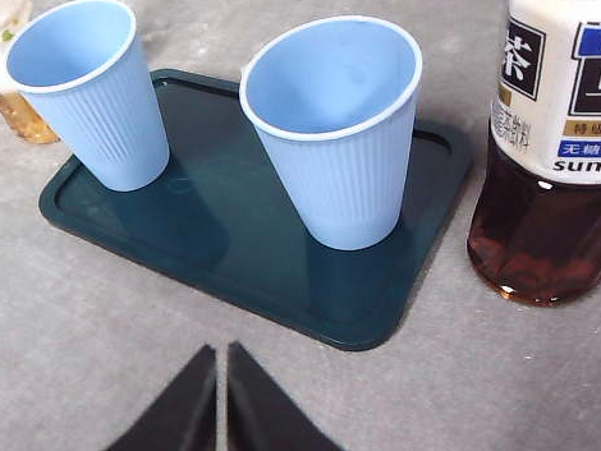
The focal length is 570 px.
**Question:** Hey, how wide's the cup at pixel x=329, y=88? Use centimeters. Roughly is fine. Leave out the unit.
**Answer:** 8

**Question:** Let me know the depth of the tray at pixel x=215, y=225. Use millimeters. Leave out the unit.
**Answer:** 369

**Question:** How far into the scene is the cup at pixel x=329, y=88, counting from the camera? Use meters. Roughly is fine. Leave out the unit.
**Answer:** 0.32

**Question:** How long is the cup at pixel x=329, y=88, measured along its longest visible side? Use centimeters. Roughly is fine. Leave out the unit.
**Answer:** 12

